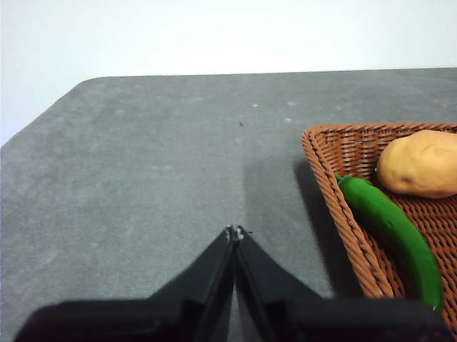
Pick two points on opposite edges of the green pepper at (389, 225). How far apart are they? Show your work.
True span ≈ 12.3 cm
Opposite edges: (353, 176), (443, 299)
Span in pixels = √((443 - 353)² + (299 - 176)²) = 152 px
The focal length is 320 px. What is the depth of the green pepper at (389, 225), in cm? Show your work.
Distance from the camera = focal length · true span / span in pixels = 320 · 12.3 / 152 = 25.9 cm
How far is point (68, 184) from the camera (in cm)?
38.0
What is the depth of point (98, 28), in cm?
69.3
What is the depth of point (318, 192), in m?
0.362
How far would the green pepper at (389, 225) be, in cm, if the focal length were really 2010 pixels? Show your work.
Distance from the camera = focal length · true span / span in pixels = 2010 · 12.3 / 152 = 162.7 cm
